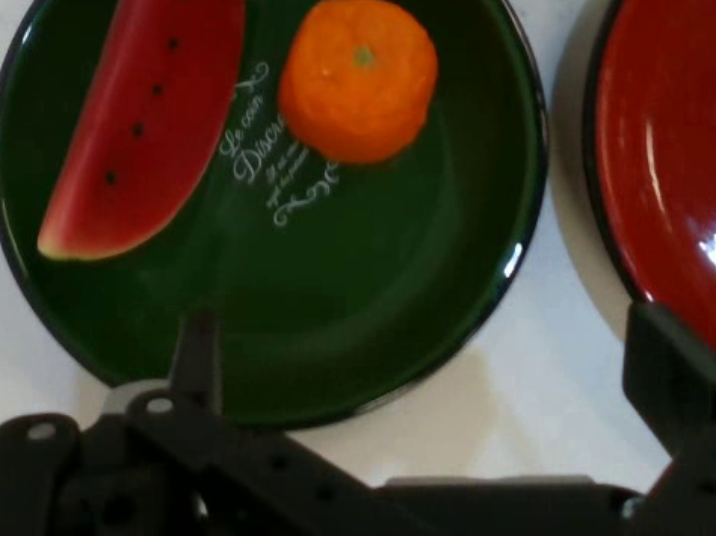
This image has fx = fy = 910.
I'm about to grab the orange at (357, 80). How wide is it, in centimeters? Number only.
5.7
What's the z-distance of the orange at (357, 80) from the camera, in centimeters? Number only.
33.5
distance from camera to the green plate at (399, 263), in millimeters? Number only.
369
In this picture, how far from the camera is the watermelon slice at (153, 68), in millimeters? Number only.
338
